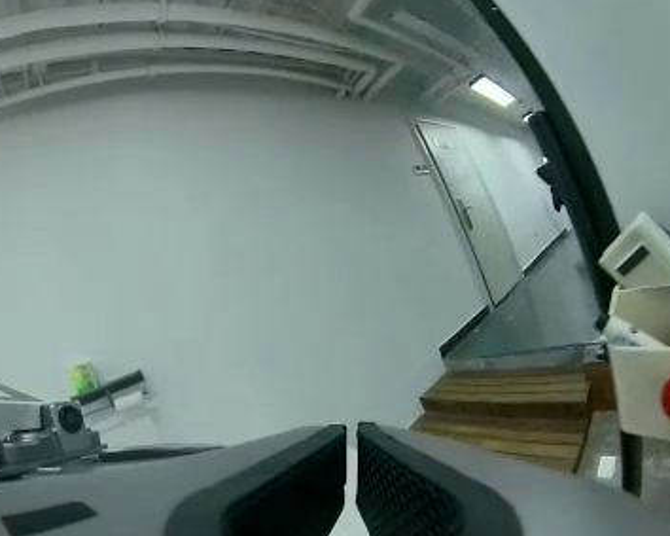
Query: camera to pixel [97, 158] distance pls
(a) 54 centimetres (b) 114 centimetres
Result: b
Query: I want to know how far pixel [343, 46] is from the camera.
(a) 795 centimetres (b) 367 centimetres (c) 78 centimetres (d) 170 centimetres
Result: d
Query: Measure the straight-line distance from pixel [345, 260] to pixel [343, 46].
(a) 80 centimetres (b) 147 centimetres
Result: b
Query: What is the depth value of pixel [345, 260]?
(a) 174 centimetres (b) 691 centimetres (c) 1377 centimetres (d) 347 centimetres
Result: a
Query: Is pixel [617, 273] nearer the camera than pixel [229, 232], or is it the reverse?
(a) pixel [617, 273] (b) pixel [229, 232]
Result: a
